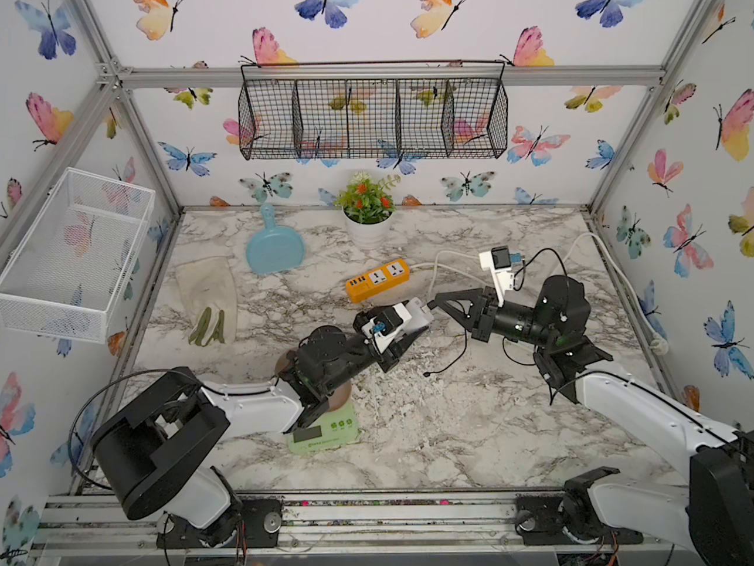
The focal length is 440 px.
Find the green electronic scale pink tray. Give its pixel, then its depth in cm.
(338, 427), 83.9 cm
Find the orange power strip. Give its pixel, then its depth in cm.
(396, 272), 105.9 cm
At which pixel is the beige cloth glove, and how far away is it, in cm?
(204, 283), 106.4 cm
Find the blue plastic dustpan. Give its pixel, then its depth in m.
(272, 248), 1.136 m
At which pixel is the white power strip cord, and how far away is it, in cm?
(662, 347), 97.6 cm
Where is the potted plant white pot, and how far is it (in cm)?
(366, 236), 110.3 cm
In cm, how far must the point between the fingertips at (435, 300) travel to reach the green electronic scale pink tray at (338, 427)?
31.6
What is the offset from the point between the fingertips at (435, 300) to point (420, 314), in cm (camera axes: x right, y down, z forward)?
-2.6, 2.5, 0.0
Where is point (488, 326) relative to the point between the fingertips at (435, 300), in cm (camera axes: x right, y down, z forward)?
7.1, 3.3, -7.0
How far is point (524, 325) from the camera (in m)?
0.686
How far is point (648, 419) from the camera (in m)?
0.506
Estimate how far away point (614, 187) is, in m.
1.180
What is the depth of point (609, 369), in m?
0.592
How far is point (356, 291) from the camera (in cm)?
102.5
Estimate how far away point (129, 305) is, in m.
1.068
